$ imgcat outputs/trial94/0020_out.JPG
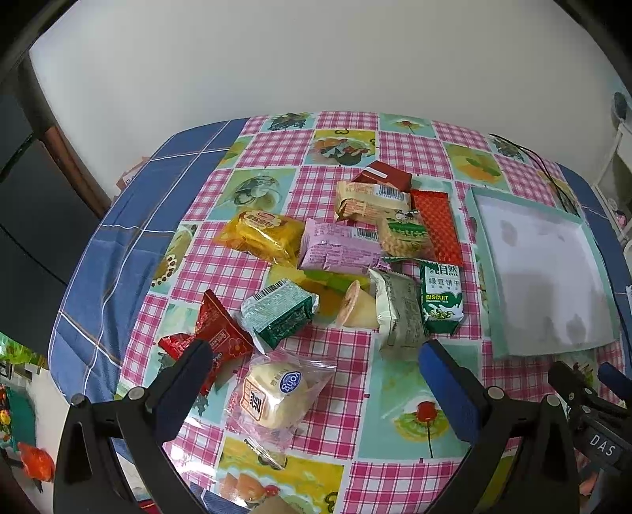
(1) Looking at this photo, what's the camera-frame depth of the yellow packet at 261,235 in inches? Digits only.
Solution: 10
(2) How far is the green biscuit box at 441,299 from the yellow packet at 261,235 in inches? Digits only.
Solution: 7
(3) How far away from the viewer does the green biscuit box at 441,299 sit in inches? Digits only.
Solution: 8
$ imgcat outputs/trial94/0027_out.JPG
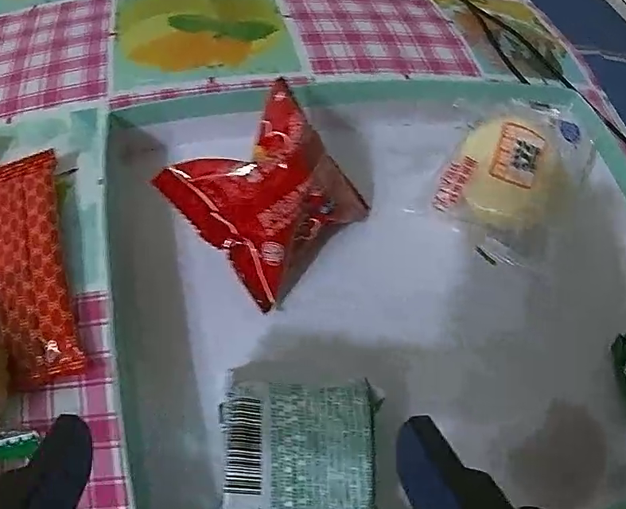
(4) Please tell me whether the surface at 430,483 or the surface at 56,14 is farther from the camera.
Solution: surface at 56,14
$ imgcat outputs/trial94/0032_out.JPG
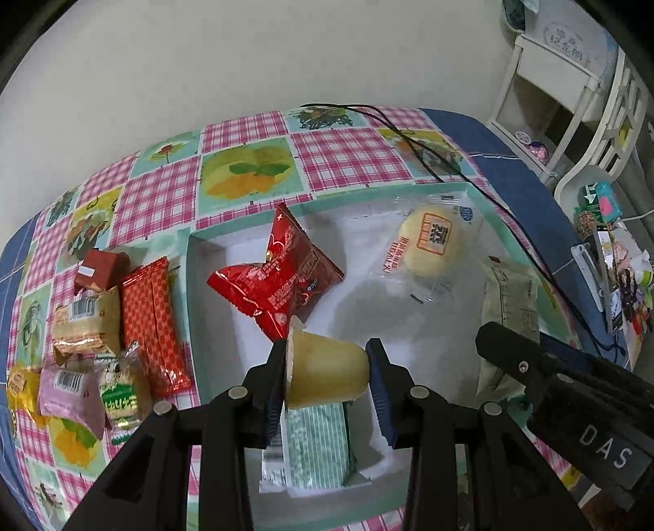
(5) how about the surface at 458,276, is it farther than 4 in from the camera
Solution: Yes.
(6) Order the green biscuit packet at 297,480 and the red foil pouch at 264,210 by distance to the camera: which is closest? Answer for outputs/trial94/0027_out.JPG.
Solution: green biscuit packet
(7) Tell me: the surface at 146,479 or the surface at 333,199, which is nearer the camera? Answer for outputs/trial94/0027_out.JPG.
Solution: surface at 146,479
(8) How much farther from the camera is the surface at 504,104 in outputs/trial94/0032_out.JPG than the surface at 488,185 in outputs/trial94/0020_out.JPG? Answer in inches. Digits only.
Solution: 5
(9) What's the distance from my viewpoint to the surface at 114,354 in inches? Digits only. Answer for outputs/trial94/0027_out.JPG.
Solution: 6
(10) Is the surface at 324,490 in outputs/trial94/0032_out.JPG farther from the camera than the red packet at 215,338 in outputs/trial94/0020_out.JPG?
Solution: No.
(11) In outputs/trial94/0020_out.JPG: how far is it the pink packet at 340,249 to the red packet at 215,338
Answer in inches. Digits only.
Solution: 6
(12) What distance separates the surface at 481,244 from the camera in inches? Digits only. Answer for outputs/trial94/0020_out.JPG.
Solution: 9
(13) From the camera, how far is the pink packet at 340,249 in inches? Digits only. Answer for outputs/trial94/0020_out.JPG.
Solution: 9
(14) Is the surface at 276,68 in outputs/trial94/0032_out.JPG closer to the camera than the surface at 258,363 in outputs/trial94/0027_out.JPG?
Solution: No.
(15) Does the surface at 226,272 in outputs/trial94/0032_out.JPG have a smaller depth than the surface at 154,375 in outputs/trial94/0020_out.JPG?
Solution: Yes.
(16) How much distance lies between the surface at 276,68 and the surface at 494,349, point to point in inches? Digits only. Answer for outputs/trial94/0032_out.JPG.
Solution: 17
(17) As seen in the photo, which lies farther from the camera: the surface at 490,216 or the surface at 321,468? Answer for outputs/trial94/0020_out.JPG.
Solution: surface at 490,216
